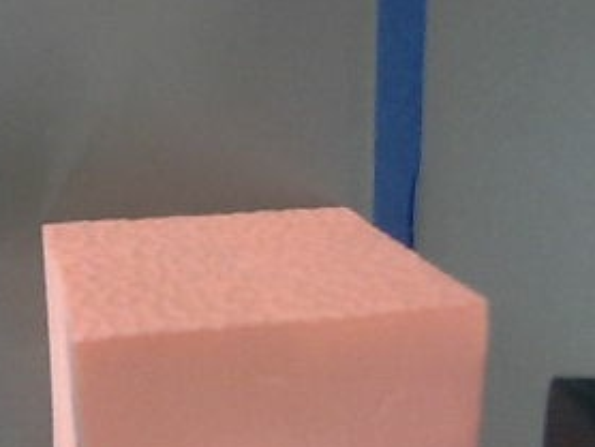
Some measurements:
The depth of the surface at <26, 227> is 7 inches.
Measured from the camera, the surface at <437, 90> is 8 inches away.
Of the two, the surface at <476, 364> and the surface at <185, 221>, the farther is the surface at <185, 221>.
The depth at the surface at <170, 129> is 7 inches.
The vector from the surface at <474, 3> to the surface at <343, 221> has a length of 2 inches.
The depth at the surface at <343, 221> is 7 inches.
The surface at <474, 3> lies at roughly 8 inches from the camera.
